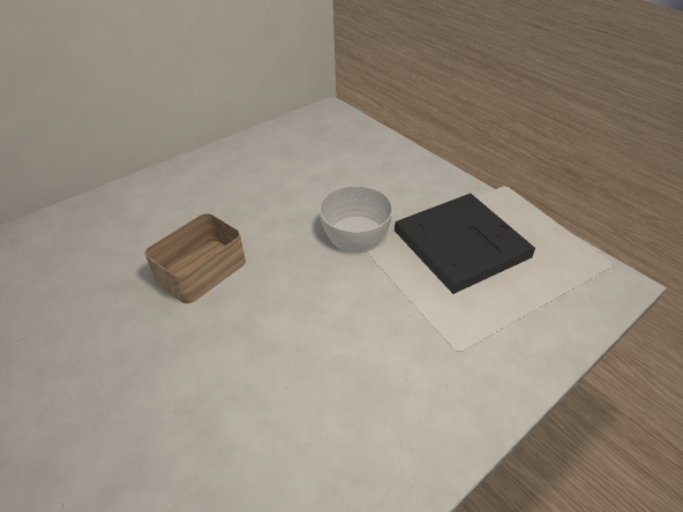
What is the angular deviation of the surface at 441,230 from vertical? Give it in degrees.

90 degrees.

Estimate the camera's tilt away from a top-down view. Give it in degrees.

46 degrees.

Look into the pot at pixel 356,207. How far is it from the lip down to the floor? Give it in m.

0.071 m.

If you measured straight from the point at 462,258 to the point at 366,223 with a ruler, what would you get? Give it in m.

0.237 m.

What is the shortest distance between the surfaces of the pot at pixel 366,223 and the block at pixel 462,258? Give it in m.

0.014 m.

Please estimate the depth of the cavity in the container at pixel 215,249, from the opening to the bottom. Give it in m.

0.074 m.

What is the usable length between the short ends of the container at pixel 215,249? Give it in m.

0.153 m.

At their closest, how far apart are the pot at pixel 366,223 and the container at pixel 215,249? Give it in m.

0.165 m.

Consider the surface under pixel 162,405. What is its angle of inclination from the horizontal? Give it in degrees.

0 degrees.

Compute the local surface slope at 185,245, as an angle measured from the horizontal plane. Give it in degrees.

90 degrees.

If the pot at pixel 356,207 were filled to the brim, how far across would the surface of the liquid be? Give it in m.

0.147 m.

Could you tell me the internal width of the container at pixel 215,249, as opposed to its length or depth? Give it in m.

0.109 m.

